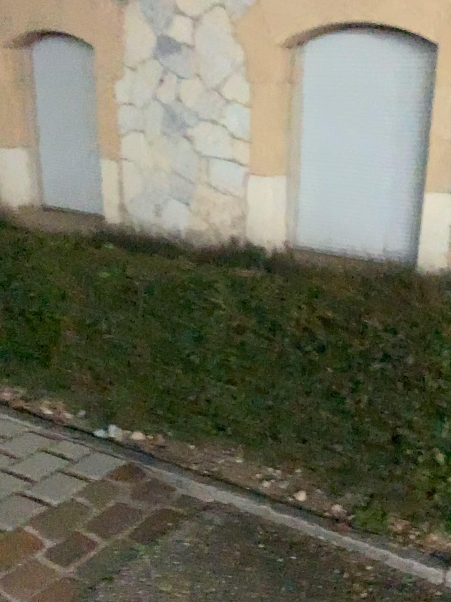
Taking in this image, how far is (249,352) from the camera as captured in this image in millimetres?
2673

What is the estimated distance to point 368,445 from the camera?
248cm

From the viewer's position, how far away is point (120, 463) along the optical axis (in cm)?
304

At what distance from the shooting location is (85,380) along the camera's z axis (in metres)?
3.30

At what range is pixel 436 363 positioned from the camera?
2.23 meters

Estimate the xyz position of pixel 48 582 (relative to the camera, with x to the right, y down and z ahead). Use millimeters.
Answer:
(-549, 874, 2346)

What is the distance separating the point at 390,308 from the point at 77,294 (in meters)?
1.45

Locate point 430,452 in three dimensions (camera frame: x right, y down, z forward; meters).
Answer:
(0.64, 0.47, 2.33)

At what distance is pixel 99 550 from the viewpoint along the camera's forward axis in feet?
8.22

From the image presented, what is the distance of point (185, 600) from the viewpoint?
7.34 feet

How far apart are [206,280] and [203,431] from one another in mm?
587

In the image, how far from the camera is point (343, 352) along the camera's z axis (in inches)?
95.8

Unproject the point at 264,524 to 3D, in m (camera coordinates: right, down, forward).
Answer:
(0.14, 0.78, 2.60)

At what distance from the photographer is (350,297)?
2.47 meters
